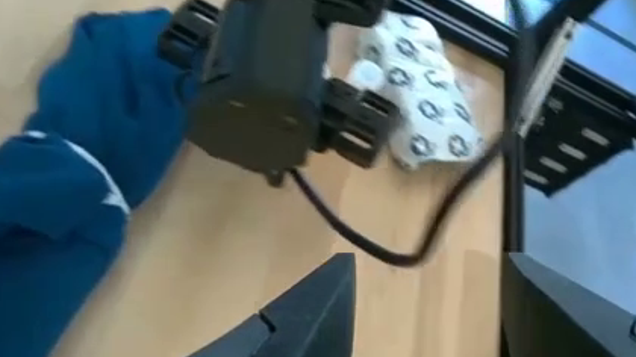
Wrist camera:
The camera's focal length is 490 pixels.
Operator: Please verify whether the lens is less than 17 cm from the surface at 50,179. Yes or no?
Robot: no
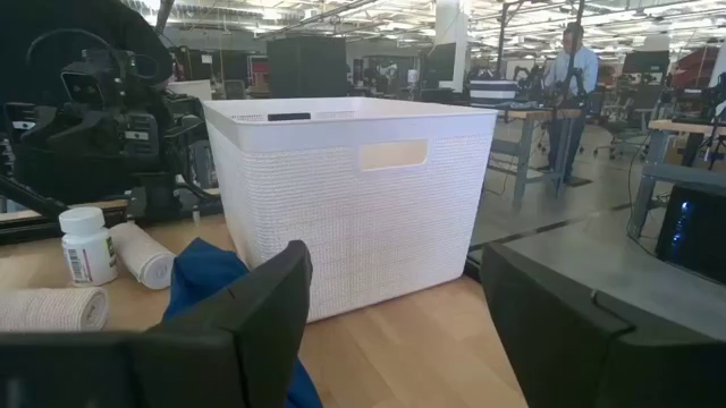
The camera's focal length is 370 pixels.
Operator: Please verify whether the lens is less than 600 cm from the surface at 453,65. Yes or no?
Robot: yes
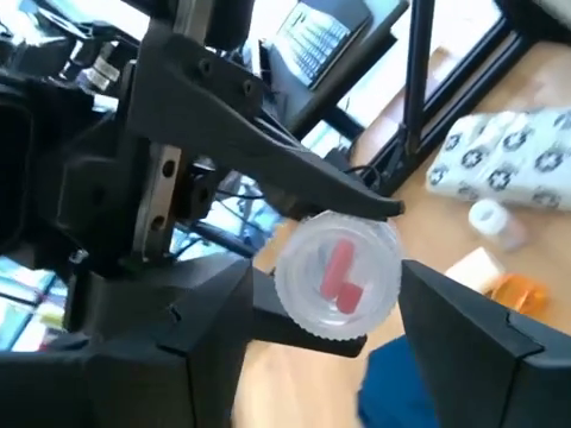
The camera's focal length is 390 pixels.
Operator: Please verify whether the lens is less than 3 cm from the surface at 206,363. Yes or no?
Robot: no
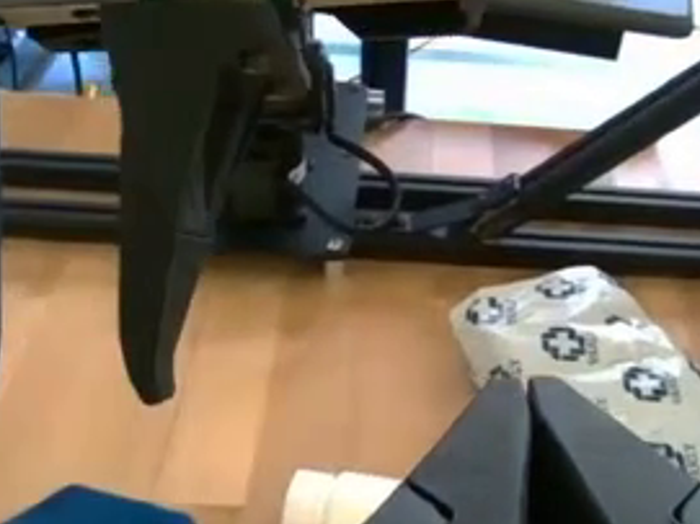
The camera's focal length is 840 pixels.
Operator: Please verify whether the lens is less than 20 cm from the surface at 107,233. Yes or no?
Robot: no
